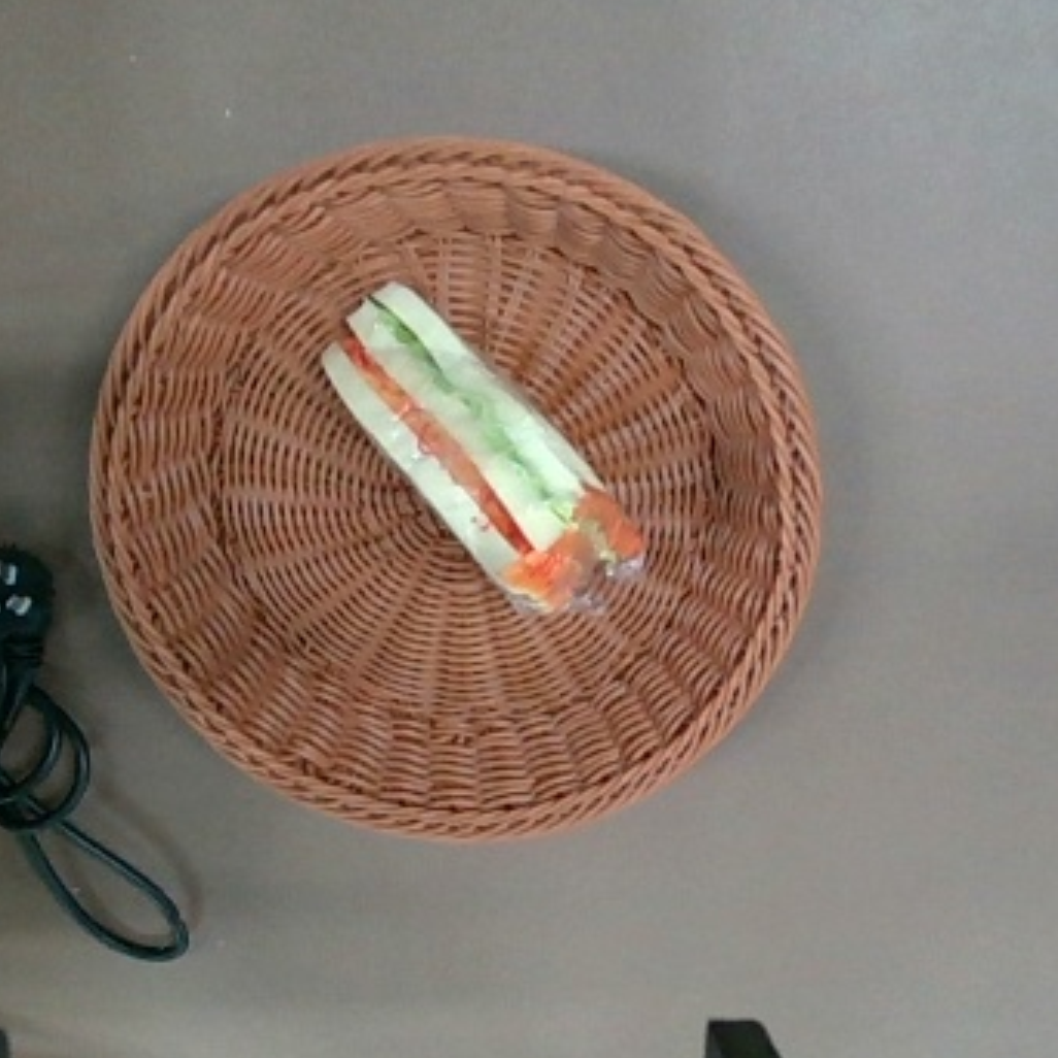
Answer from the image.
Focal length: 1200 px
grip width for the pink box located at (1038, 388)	pink box not found
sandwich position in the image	(481, 450)
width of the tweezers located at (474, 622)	tweezers not visible
